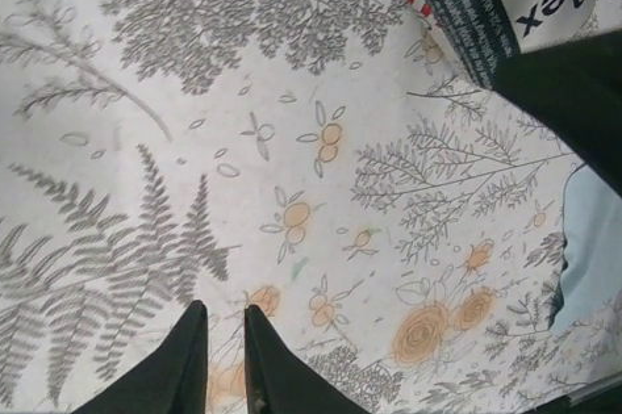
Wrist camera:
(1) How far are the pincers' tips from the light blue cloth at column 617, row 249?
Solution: ~35.1 centimeters
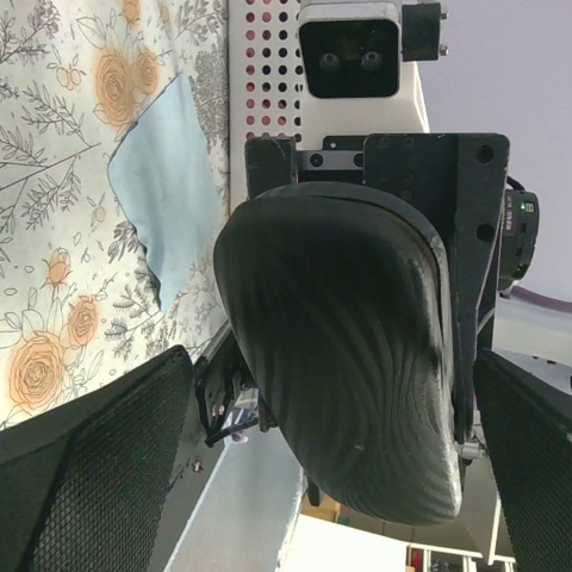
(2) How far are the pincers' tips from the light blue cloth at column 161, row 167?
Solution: ~27.8 centimeters
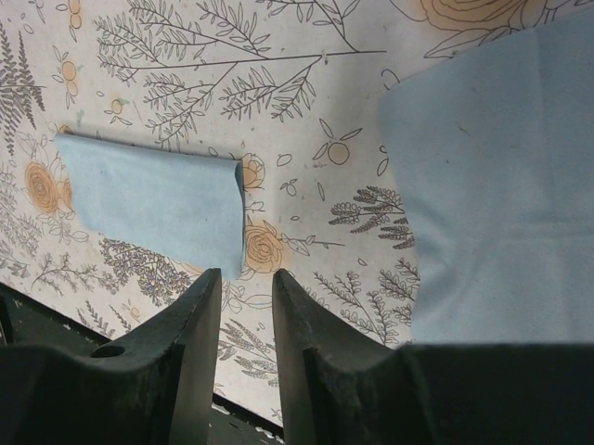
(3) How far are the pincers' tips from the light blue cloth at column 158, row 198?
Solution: ~10.1 centimeters
